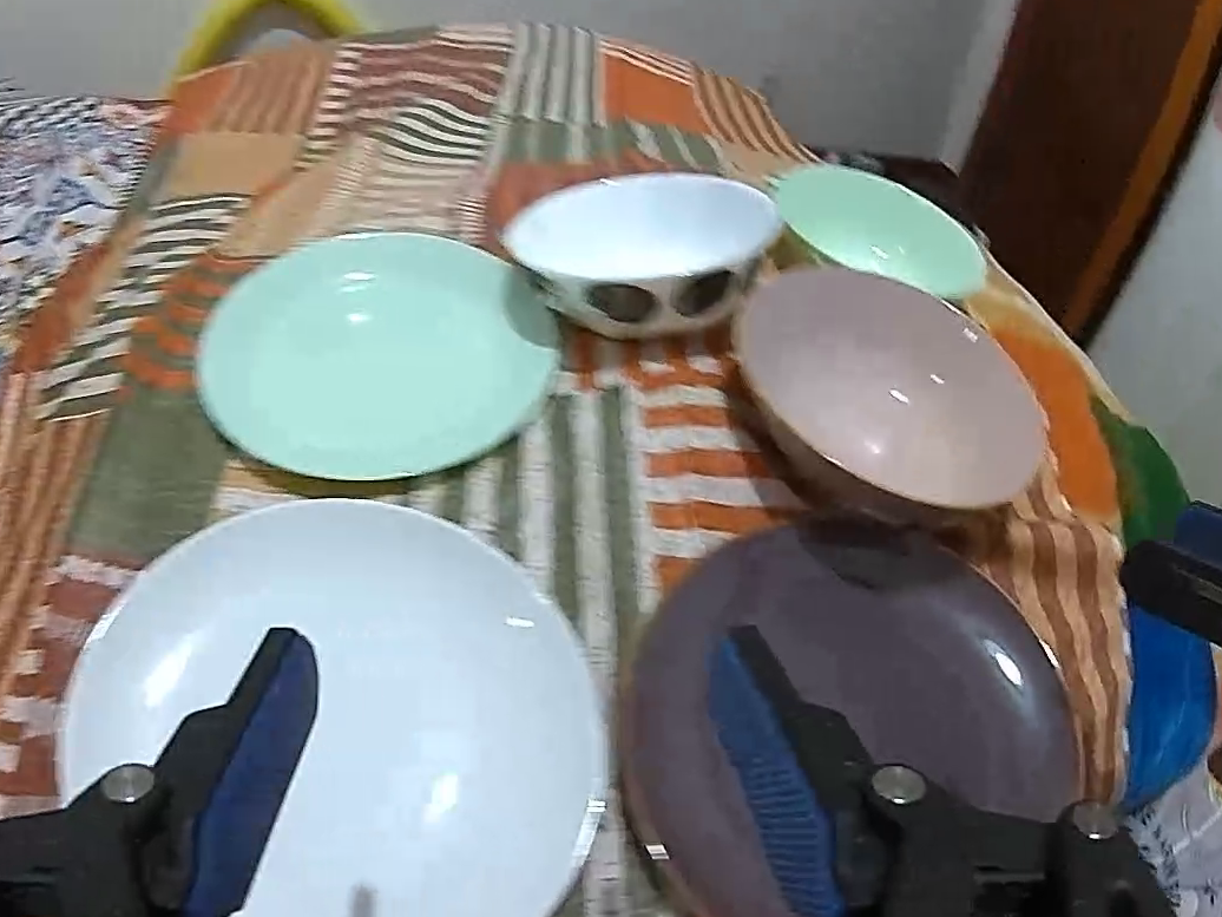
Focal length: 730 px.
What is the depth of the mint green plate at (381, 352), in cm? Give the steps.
True span ~ 18.8 cm
Opposite edges: (196, 357), (559, 357)
Apparent span = 559 - 196 = 363 px
Depth = focal length * true span / apparent span = 730 * 18.8 / 363 = 37.8 cm
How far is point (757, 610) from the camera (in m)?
0.265
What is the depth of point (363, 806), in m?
0.225
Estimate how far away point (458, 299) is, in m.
0.404
